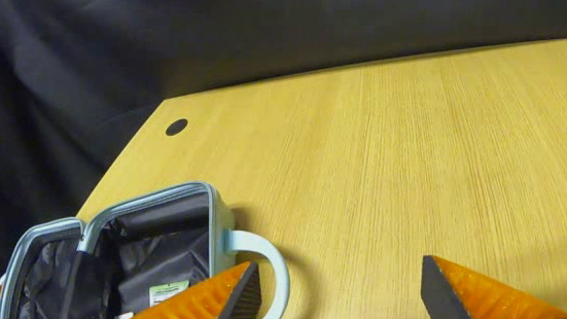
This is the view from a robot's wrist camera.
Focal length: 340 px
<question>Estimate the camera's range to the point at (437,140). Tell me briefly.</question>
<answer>About 41.9 cm from the camera.</answer>
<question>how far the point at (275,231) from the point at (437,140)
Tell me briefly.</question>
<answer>About 25.9 cm, straight-line.</answer>
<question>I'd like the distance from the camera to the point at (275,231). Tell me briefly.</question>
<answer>Somewhere near 41.1 cm.</answer>
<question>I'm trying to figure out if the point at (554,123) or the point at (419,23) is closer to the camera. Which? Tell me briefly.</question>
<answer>The point at (554,123), I think.</answer>
